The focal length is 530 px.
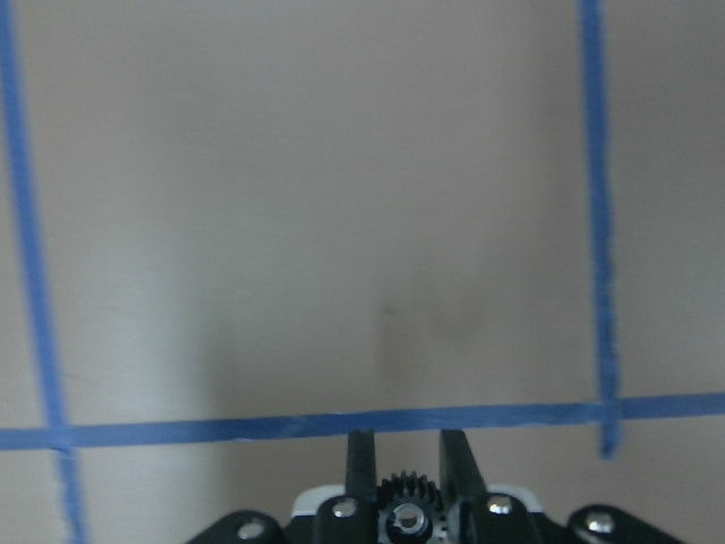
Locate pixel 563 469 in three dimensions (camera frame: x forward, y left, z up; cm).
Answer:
(23.4, -8.8, -8.7)

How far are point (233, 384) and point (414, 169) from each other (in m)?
0.123

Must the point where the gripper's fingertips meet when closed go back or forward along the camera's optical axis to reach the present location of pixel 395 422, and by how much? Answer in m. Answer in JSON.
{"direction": "forward", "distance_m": 0.073}

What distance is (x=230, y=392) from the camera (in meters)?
0.233

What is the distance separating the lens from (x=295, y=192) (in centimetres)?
22.5

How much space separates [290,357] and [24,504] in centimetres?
14.0

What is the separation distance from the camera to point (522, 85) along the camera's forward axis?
0.725 ft

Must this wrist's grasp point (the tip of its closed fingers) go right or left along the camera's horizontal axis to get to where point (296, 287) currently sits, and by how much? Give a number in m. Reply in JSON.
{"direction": "left", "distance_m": 0.043}

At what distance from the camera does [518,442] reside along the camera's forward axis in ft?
0.766

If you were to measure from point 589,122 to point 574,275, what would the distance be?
0.065m

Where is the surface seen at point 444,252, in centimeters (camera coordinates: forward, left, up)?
(22.7, -3.4, 0.9)

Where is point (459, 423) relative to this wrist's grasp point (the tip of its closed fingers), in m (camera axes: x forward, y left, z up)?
(0.073, -0.029, -0.009)

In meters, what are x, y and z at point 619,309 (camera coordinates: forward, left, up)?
(0.228, -0.110, -0.016)

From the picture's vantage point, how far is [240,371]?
9.13 inches

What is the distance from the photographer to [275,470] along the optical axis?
236 millimetres

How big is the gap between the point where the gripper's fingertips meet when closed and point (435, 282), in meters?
0.088

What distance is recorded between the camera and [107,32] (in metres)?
0.220

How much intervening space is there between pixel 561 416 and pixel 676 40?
16.7 centimetres

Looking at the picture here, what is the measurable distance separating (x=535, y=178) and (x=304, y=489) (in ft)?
0.559

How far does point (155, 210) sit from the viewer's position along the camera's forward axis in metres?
0.226

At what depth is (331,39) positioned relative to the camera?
0.722ft

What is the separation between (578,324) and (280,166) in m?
0.146
